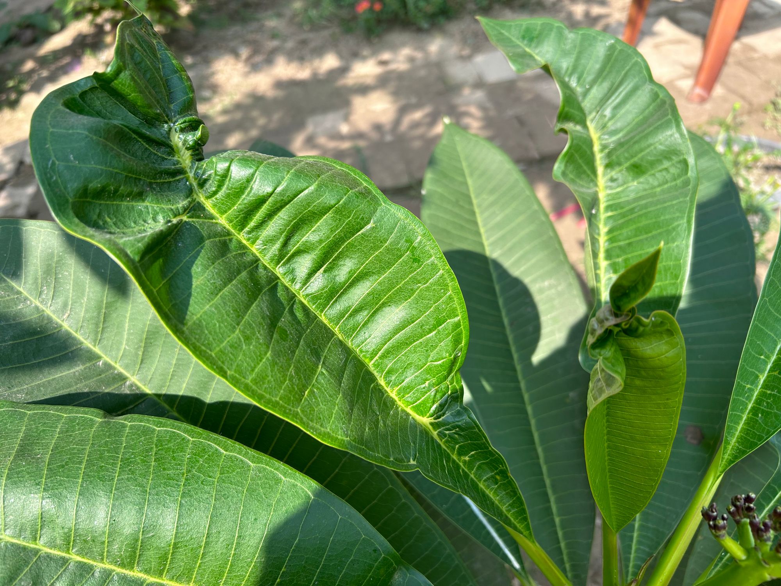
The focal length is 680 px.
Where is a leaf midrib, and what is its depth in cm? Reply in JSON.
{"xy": [515, 361], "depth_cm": 35.6}
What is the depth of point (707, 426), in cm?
32.2
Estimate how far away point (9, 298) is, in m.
0.273
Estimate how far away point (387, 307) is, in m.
0.240
